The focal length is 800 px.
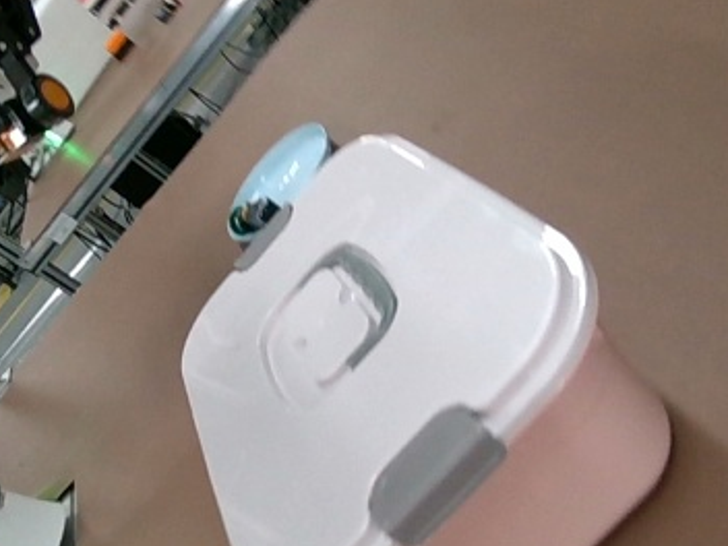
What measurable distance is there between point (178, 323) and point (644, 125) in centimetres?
65.2

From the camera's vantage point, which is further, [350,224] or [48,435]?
[48,435]

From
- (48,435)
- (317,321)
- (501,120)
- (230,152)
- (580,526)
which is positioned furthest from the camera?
(230,152)

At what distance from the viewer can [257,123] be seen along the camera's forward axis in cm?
131.3

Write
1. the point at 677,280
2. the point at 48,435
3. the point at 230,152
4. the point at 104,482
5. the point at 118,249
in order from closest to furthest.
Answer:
the point at 677,280
the point at 104,482
the point at 48,435
the point at 230,152
the point at 118,249

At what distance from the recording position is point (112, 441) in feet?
3.258

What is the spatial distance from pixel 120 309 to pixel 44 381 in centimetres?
21.8

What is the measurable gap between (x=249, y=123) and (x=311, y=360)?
3.080 ft

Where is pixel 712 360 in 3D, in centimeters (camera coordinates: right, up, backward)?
(20.2, -5.2, -47.7)

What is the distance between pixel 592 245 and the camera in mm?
604

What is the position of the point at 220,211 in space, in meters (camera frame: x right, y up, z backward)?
(-0.217, 0.091, -1.204)

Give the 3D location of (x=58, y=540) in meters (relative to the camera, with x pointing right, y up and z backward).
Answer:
(-0.366, -0.321, -0.912)

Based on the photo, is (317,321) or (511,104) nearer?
(317,321)

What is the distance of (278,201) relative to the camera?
3.412ft

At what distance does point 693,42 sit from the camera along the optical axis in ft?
2.179

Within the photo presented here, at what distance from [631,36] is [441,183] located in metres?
0.333

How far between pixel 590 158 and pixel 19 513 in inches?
29.20

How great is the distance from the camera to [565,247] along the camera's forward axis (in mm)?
386

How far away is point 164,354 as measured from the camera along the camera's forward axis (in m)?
1.038

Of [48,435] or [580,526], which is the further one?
[48,435]

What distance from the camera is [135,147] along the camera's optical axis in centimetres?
215.7

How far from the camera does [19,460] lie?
1.199 m

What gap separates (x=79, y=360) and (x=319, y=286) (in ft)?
2.867
